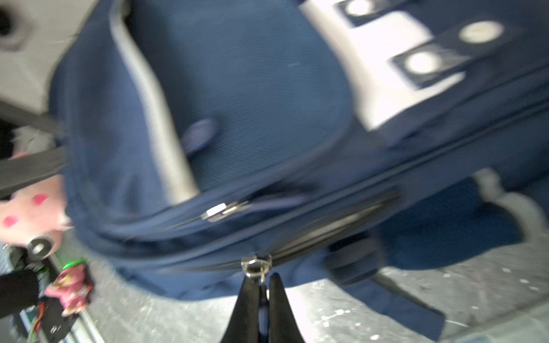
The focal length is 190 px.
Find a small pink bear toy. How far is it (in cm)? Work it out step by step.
Pixel: (69, 288)
Endpoints: (59, 274), (86, 306)
Apparent size = sqrt((86 - 59)**2 + (306 - 274)**2) = 42 px
Real size ~ 6.3 cm
Depth = focal length * real size / apparent size = 190 * 6.3 / 42 = 28.5 cm
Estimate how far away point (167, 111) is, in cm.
9.9
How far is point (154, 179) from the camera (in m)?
0.088
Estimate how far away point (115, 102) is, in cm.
11.1
